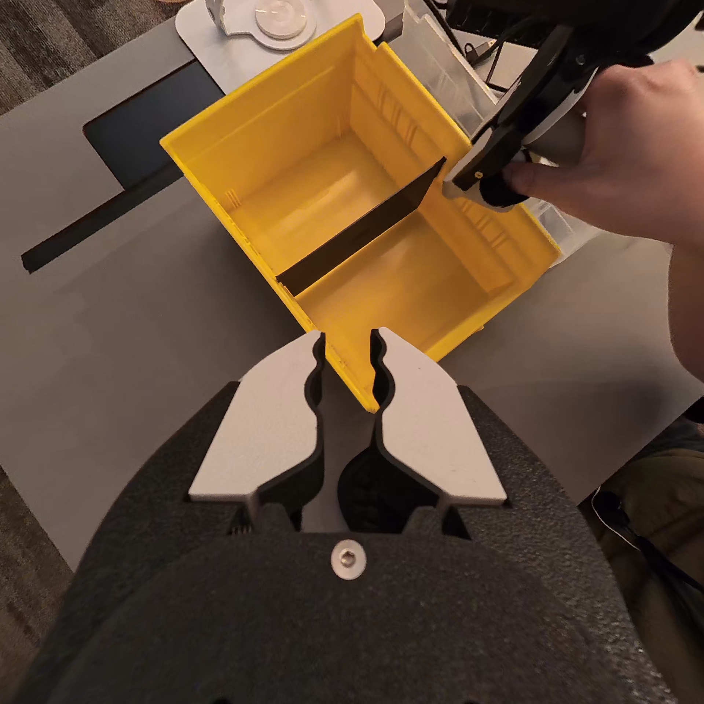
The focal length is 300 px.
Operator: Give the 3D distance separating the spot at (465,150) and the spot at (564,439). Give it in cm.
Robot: About 32.3 cm.
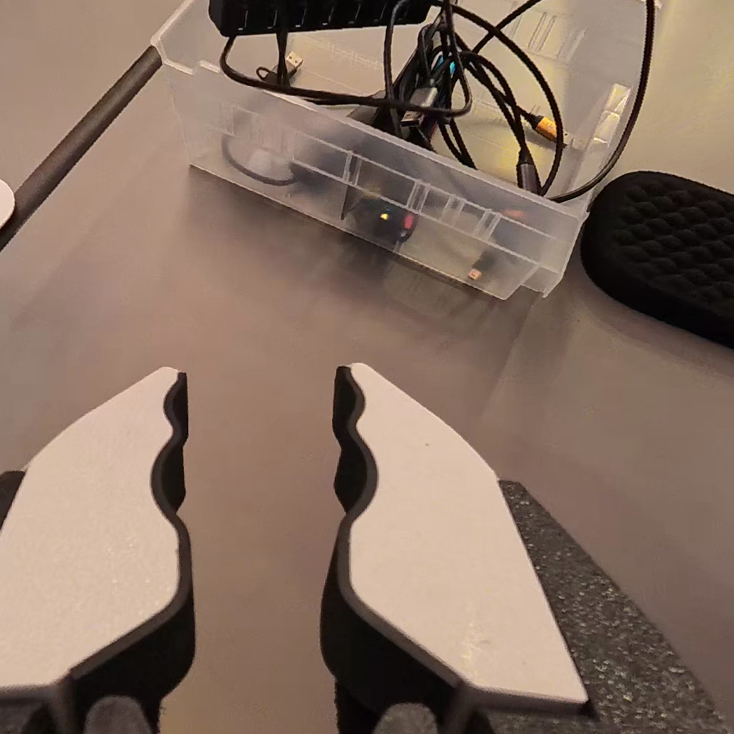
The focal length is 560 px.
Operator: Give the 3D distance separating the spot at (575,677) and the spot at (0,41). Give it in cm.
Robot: About 61.7 cm.
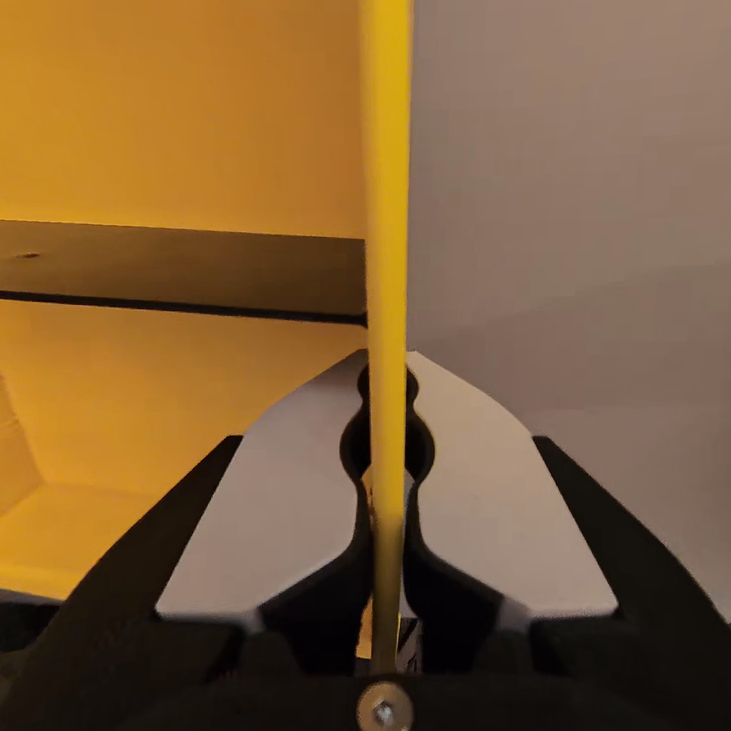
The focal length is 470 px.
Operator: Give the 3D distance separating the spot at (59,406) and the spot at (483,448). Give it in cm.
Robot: About 20.0 cm.
